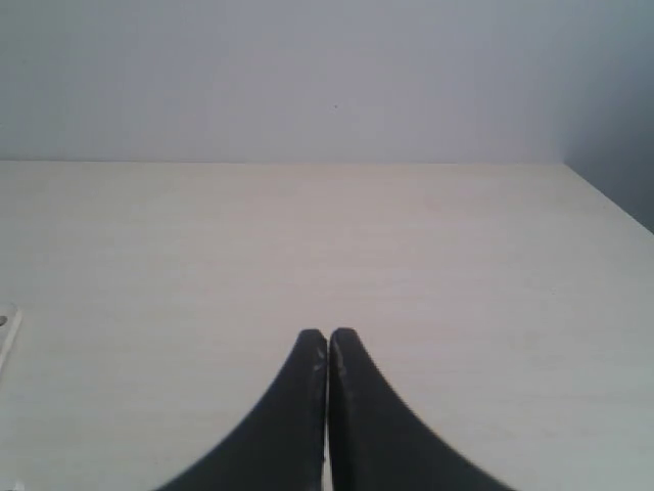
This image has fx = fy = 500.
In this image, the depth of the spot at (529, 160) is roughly 72.1 cm.
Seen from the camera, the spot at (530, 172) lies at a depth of 72.0 cm.
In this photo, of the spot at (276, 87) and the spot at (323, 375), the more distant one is the spot at (276, 87).
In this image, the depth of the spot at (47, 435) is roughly 31.6 cm.
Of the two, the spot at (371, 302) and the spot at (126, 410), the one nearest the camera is the spot at (126, 410).
